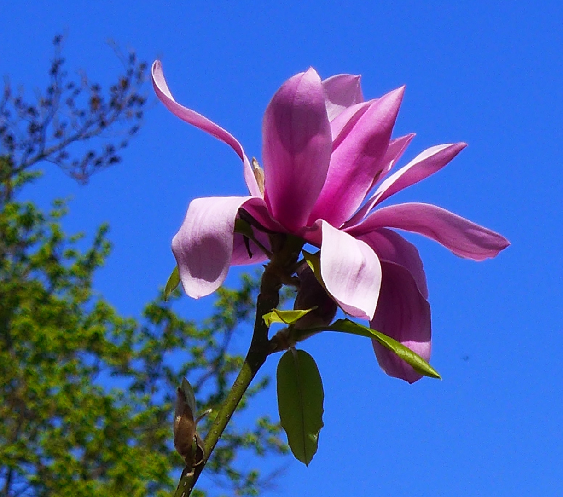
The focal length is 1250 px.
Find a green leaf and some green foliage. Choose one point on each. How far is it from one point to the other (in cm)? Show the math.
Green leaf: pixel (300, 403), depth ≈ 73.5 cm
Green foliage: pixel (386, 343), depth ≈ 68.9 cm
Difference across the image ≈ 6.0 cm
Depth difference = 73.5 − 68.9 = 4.6 cm
Distance = √(difference across the image² + depth difference²) = √(6.0² + 4.6²) = 7.6 cm
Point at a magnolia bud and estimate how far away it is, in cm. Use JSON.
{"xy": [186, 426], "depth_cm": 69.2}
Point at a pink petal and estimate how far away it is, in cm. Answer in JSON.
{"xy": [296, 149], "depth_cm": 70.8}
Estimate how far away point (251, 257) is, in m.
0.77
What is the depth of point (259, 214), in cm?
73.1
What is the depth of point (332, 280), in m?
0.66
